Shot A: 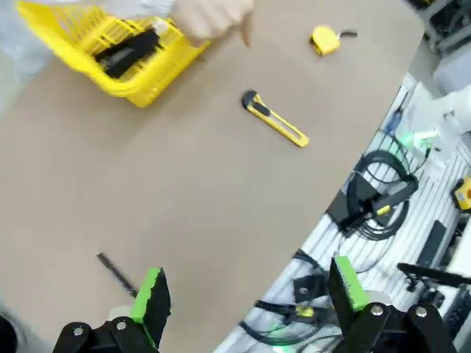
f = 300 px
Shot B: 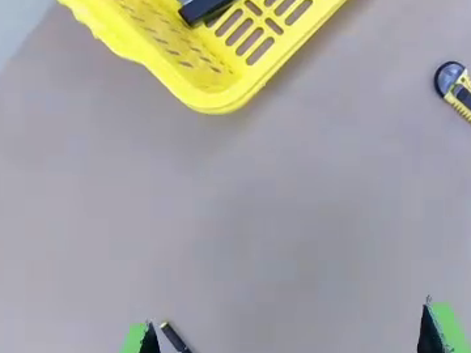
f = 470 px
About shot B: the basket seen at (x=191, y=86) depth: 26.0 centimeters
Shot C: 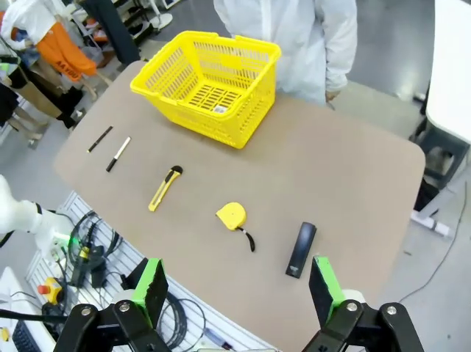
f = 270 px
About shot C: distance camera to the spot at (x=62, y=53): 199.4 centimeters
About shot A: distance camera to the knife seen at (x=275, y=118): 52.5 centimeters
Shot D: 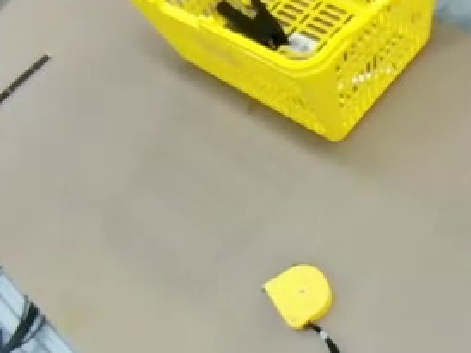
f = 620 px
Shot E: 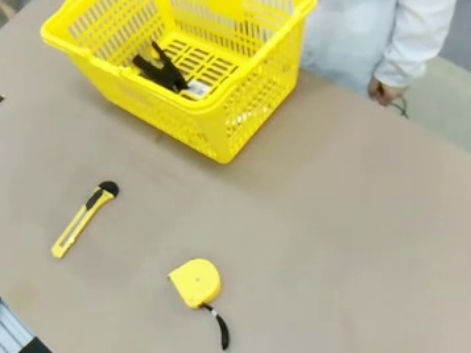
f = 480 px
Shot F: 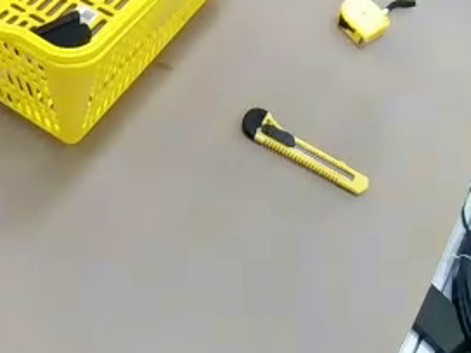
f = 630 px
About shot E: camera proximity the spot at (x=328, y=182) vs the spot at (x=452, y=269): the spot at (x=452, y=269)
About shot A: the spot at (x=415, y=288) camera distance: 65.8 centimeters
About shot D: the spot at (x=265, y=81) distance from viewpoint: 67.2 centimeters
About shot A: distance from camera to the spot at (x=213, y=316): 48.2 centimeters
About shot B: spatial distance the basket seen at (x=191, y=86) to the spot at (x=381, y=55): 24.2 centimeters
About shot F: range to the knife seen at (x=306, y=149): 65.0 centimeters
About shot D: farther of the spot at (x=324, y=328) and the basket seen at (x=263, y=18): the basket seen at (x=263, y=18)
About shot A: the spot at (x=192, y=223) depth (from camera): 48.8 centimeters
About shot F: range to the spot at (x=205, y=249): 58.1 centimeters
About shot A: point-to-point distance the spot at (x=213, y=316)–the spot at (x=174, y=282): 9.4 centimeters
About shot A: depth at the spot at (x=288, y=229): 51.9 centimeters
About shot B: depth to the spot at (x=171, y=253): 46.7 centimeters
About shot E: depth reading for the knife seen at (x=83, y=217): 70.5 centimeters
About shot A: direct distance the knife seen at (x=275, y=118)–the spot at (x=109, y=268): 39.0 centimeters
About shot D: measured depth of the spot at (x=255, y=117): 76.8 centimeters
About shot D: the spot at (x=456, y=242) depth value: 60.8 centimeters
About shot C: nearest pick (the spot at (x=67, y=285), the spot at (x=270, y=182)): the spot at (x=270, y=182)
